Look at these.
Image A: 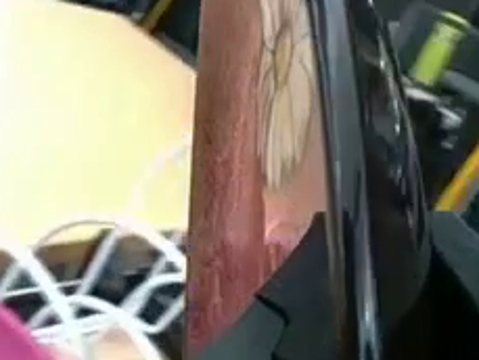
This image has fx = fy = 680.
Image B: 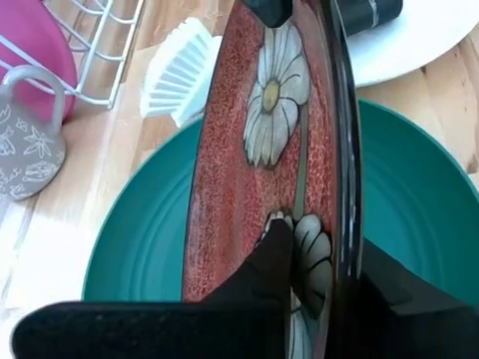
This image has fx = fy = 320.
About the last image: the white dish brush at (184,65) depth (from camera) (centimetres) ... 26.9
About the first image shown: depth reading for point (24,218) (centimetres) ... 66.3
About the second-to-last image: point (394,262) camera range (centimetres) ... 7.3
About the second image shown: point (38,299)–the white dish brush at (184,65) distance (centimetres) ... 23.3
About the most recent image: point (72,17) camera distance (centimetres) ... 51.6
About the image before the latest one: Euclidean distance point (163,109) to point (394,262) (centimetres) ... 108.0
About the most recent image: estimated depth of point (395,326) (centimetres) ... 5.2
